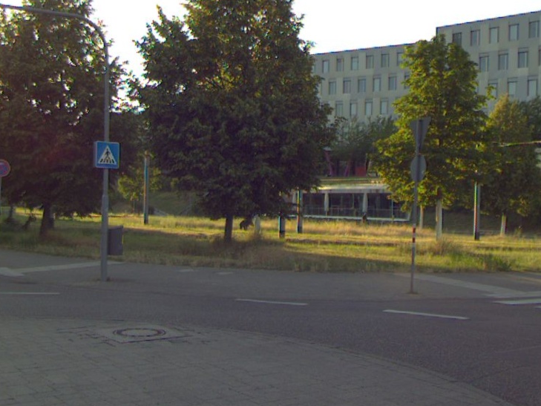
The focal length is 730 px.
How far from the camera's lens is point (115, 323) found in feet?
31.5

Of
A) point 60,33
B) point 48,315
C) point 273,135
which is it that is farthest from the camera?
point 60,33

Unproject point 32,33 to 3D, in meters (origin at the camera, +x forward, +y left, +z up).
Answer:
(29.18, 9.73, 6.60)

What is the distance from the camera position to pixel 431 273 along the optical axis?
1919cm

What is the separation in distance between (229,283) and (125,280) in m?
2.45

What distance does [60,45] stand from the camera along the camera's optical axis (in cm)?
2867

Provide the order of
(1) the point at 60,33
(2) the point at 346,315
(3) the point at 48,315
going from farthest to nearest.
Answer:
1. (1) the point at 60,33
2. (2) the point at 346,315
3. (3) the point at 48,315

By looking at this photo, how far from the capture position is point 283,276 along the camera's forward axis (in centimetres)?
1770

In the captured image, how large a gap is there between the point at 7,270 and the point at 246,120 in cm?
829

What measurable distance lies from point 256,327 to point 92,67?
77.0 feet

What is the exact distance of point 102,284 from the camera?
52.8 ft

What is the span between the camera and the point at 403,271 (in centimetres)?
1931

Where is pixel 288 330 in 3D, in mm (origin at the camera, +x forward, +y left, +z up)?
(9866, -227, -1652)

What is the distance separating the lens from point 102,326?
31.1ft

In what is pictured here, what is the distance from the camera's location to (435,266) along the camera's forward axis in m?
20.6

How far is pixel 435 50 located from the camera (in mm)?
29418

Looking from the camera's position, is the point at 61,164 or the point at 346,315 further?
the point at 61,164

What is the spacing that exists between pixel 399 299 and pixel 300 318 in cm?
386

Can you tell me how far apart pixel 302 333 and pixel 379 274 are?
9136mm

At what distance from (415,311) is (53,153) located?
760 inches

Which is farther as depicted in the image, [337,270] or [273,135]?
[273,135]

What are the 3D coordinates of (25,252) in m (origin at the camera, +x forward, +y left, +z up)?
(22.59, 7.72, -1.50)

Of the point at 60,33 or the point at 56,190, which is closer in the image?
the point at 60,33
